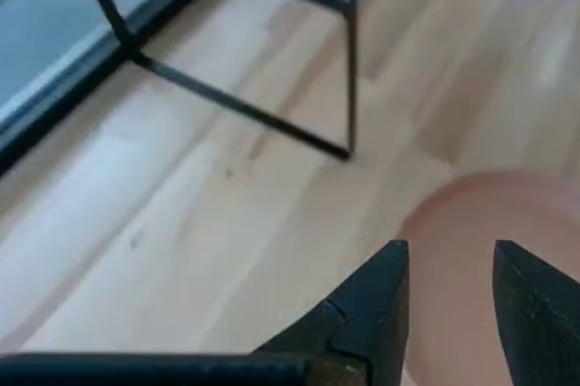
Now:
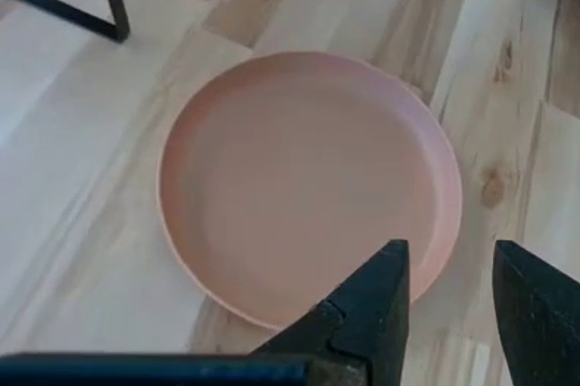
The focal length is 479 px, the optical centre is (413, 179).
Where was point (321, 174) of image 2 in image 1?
hidden
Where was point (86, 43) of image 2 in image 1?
[322, 164]
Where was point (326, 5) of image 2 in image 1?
[516, 121]
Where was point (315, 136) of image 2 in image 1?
hidden
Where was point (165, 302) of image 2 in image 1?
out of view
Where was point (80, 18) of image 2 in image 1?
[319, 142]
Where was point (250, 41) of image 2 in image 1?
[452, 159]
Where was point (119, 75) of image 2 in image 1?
[347, 192]
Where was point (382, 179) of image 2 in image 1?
hidden
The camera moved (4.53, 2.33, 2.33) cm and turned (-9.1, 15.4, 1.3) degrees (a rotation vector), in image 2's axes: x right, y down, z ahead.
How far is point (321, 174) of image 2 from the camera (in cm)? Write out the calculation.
Same point in image 1: hidden, so can't triangulate
Depth ≈ 31.9 cm
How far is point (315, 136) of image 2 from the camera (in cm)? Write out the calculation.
Same point in image 1: hidden, so can't triangulate
Depth ≈ 32.8 cm
